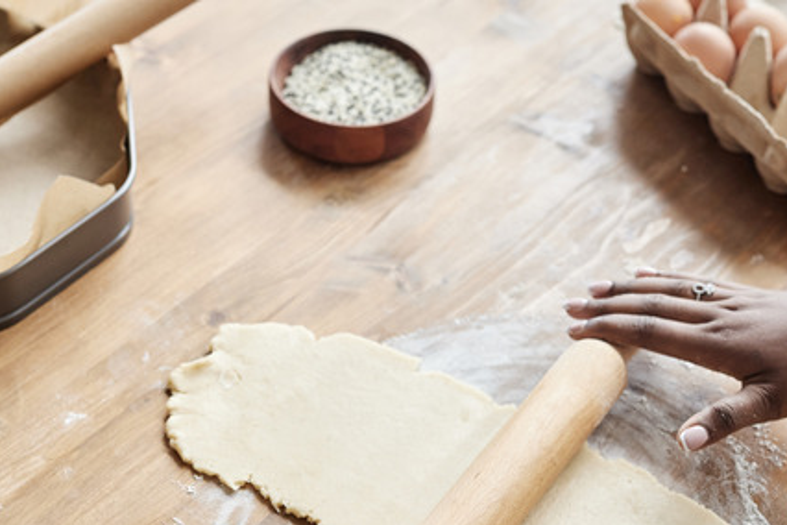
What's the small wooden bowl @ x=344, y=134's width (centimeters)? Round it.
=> 10
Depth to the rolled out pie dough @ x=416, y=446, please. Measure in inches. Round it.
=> 37
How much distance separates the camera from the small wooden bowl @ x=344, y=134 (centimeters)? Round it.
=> 106
